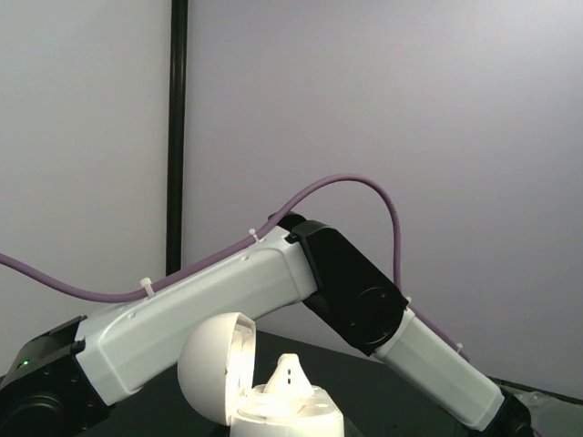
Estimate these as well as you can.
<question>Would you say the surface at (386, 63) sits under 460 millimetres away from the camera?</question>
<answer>No.</answer>
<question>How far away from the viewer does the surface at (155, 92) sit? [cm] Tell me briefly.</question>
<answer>The surface at (155, 92) sits 93.7 centimetres from the camera.</answer>
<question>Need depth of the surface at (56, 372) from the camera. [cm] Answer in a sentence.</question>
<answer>From the lens, the surface at (56, 372) is about 25.4 centimetres away.</answer>
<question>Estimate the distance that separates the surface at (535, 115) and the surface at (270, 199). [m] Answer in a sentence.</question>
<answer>The actual distance between the surface at (535, 115) and the surface at (270, 199) is close to 0.550 metres.</answer>
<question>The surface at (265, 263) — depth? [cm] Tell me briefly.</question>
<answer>The depth of the surface at (265, 263) is 30.2 centimetres.</answer>
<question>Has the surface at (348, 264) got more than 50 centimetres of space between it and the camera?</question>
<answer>No.</answer>
